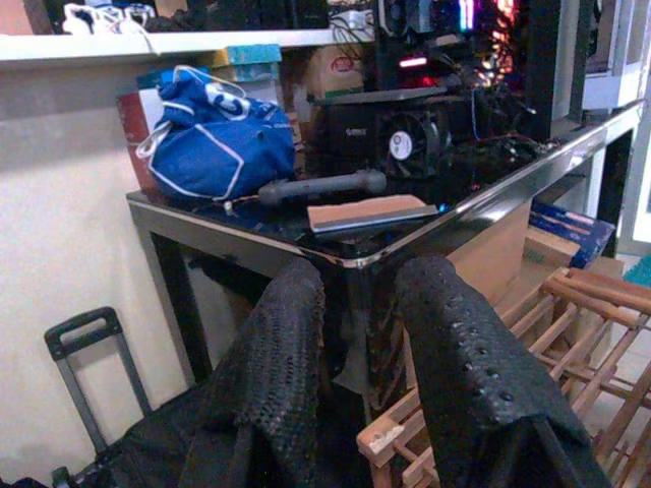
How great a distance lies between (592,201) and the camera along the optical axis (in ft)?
4.544

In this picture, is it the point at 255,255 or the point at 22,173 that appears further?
the point at 22,173

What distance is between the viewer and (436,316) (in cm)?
7.3

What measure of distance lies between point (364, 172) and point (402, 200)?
3.02 inches

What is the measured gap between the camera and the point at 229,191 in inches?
27.99

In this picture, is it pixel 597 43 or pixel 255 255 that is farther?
pixel 597 43

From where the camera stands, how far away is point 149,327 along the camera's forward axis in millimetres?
989

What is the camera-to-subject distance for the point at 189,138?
73.1 centimetres

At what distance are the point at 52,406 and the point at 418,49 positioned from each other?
45.60 inches

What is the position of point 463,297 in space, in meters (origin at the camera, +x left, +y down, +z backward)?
(-0.023, 0.009, -0.070)

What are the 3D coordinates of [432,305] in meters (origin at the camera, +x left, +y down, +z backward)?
(-0.019, 0.011, -0.075)

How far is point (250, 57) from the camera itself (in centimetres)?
87.4

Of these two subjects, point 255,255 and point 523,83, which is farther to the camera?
point 523,83

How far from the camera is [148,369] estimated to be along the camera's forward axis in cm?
100.1

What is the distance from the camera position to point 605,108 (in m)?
1.051

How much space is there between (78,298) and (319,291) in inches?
37.50

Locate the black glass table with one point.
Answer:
[244,233]

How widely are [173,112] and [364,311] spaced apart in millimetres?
534
